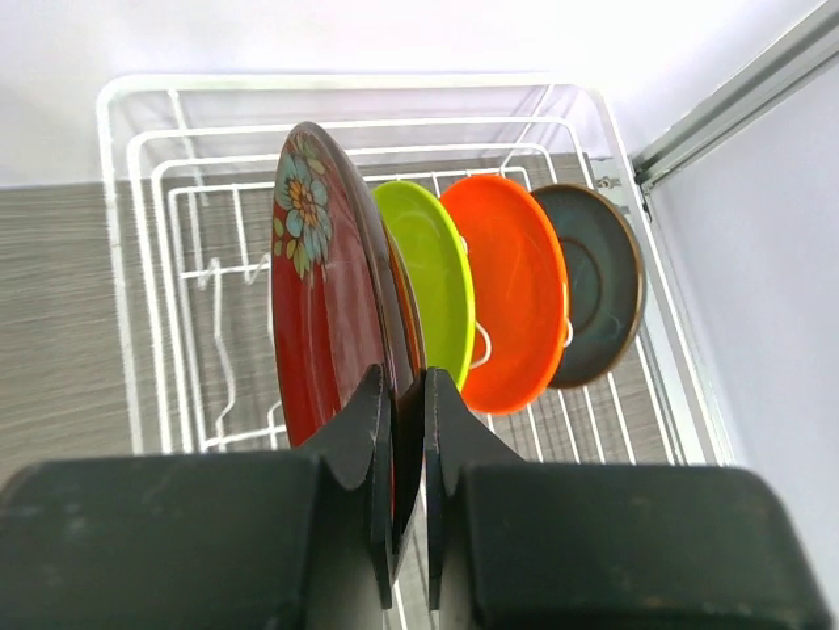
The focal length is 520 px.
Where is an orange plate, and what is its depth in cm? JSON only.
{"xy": [519, 276], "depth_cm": 29.9}
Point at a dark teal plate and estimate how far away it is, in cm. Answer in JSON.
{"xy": [604, 261], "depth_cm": 32.7}
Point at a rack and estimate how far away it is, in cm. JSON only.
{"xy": [190, 143], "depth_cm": 33.1}
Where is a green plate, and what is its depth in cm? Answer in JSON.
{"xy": [421, 226], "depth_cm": 29.4}
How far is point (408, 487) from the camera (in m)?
0.115
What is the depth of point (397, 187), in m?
0.299
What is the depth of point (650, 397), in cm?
43.5
